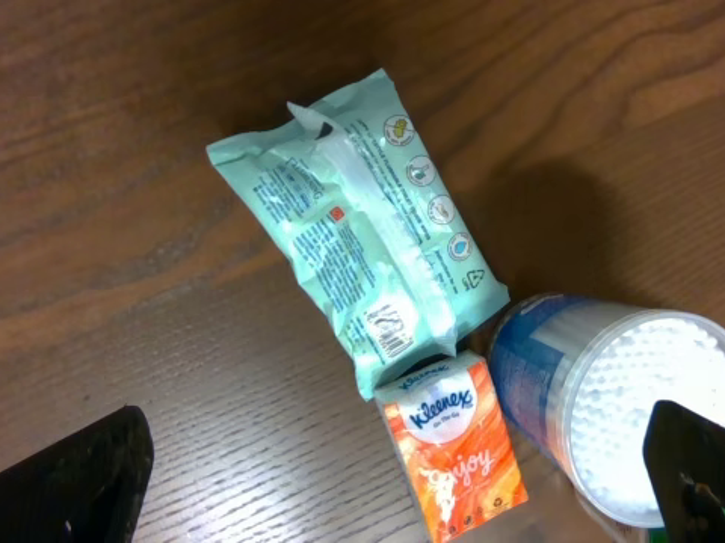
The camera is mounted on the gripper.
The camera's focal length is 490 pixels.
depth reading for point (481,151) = 23.7 cm
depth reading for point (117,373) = 22.2 cm
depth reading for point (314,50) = 22.3 cm
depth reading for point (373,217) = 20.8 cm
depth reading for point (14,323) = 21.5 cm
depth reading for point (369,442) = 24.1 cm
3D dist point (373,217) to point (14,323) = 15.9 cm
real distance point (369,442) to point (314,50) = 18.7 cm
